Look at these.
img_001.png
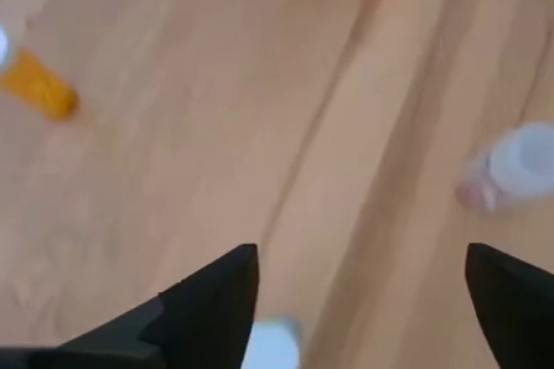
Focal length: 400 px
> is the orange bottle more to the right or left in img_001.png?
left
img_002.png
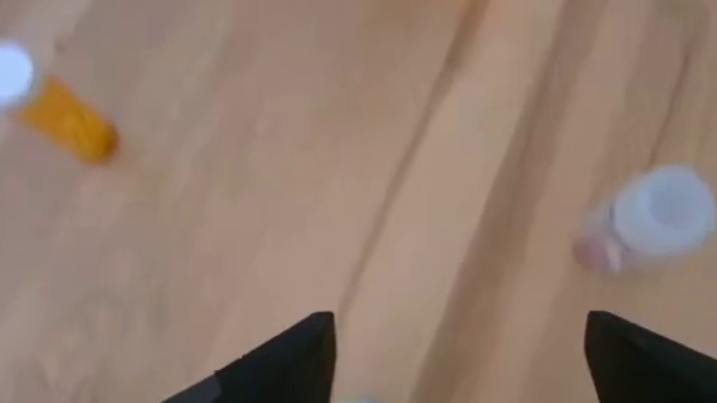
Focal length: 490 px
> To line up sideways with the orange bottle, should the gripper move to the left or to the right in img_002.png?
left
